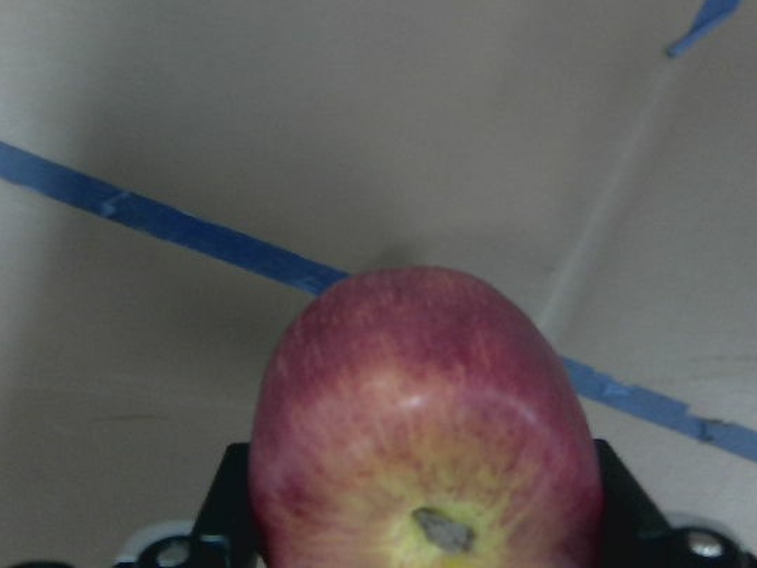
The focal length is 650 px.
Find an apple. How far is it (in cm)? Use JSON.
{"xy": [421, 440], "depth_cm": 12.2}
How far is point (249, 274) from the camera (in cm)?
19.5
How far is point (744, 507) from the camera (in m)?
0.221
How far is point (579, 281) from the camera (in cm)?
20.1
